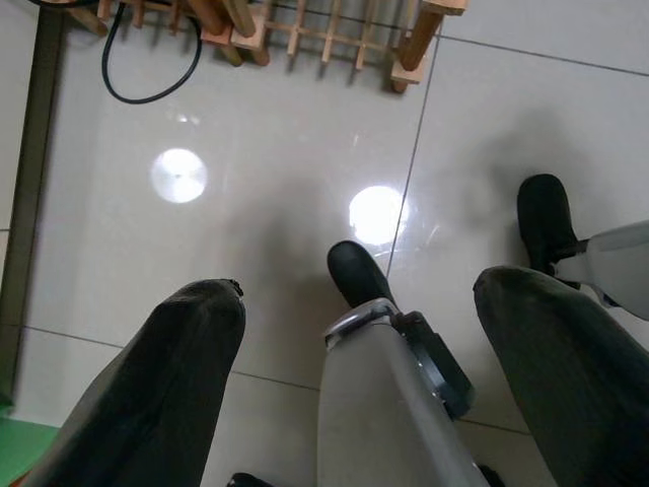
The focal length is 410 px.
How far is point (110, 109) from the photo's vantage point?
64.9 cm

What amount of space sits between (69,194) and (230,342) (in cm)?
68.6

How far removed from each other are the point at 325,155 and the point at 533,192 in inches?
12.91

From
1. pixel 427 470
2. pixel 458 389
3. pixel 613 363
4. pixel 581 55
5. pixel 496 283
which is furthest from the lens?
pixel 581 55

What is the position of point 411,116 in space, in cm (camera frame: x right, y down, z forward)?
(12.7, -20.1, 62.9)

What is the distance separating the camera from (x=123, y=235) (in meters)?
0.654

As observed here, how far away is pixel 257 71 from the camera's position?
0.633m

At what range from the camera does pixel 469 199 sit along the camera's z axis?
0.651 metres

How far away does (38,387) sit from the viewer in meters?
0.688

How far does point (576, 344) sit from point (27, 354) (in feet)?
2.746

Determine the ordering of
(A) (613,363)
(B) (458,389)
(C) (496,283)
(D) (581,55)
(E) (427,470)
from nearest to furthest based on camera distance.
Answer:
(A) (613,363)
(C) (496,283)
(E) (427,470)
(B) (458,389)
(D) (581,55)

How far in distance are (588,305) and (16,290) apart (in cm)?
80.5

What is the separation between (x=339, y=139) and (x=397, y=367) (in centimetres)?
48.0

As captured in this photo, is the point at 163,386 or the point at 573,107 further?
the point at 573,107

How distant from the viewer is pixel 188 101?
25.39 inches

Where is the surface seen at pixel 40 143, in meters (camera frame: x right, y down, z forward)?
(-0.440, -0.159, 0.621)

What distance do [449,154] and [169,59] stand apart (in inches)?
18.08

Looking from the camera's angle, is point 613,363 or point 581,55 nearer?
point 613,363

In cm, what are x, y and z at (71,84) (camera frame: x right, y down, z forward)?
(-40.3, -25.6, 63.8)

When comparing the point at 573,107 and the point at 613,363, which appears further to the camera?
the point at 573,107

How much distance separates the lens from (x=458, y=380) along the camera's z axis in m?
0.249

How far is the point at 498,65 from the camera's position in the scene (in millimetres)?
624

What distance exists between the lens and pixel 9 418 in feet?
2.206
